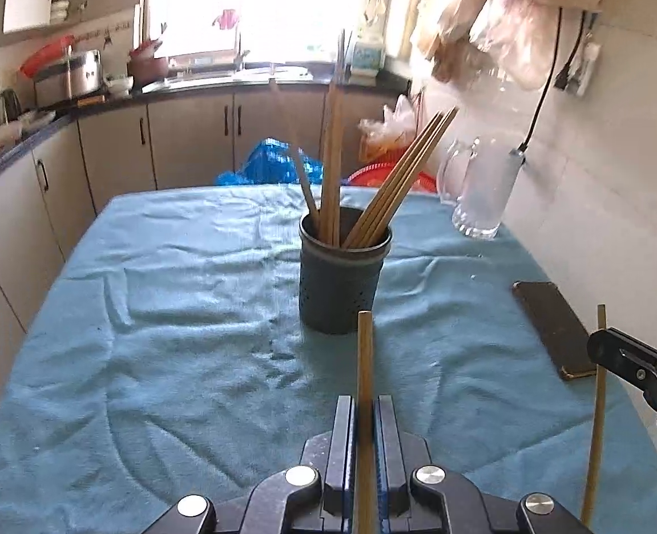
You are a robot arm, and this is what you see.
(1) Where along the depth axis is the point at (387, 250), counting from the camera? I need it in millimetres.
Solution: 303 millimetres
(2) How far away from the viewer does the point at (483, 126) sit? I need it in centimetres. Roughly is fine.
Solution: 83 centimetres
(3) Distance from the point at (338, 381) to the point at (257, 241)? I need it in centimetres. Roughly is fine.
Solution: 24 centimetres
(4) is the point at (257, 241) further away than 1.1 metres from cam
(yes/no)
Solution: no
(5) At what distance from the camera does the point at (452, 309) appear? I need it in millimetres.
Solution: 388 millimetres
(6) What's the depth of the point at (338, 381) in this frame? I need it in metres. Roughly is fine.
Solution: 0.30 metres
